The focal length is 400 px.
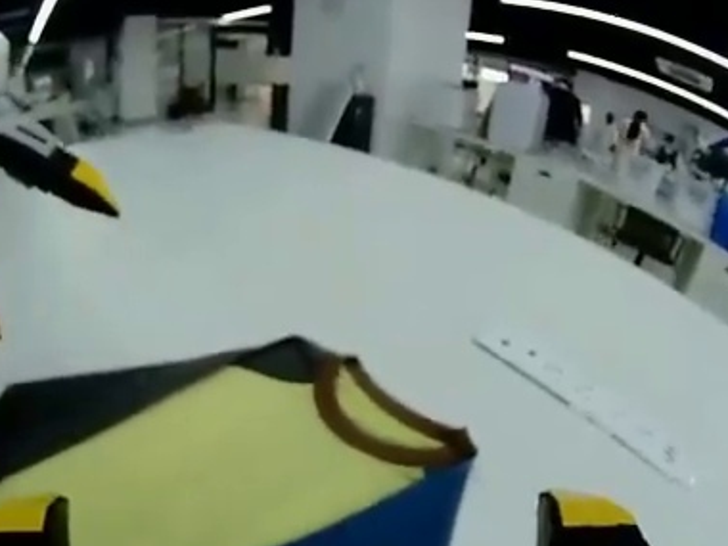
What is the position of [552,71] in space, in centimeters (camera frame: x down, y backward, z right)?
(-304.0, -508.7, 289.7)

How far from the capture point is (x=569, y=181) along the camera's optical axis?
6.500ft

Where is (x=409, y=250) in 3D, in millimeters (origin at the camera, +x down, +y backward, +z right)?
(-35, -617, 69)

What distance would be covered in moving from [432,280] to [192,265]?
31.4 cm

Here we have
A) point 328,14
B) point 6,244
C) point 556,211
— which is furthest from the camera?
point 328,14

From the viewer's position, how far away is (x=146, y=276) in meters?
0.45

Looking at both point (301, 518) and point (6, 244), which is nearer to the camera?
point (301, 518)

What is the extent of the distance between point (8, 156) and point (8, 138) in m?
0.01

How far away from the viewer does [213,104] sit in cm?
515.6

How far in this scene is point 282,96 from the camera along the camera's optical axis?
3410 mm

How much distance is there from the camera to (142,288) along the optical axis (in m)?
0.42

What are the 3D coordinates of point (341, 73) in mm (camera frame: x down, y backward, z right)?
(-1486, -2768, -115)

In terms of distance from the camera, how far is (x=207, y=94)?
5182 millimetres

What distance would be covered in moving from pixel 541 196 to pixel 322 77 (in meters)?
1.84

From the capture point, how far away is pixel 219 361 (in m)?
0.33

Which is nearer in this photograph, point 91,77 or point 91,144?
point 91,144

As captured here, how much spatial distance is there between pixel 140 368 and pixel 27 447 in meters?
0.12

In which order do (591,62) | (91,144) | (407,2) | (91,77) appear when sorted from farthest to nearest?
(591,62), (91,77), (407,2), (91,144)

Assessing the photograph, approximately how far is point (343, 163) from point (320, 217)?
1.516ft

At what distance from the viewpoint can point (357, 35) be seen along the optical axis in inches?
101.65

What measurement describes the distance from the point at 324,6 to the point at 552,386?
3208mm

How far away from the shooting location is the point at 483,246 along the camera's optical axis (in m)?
0.69

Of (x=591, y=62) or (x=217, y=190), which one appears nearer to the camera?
(x=217, y=190)
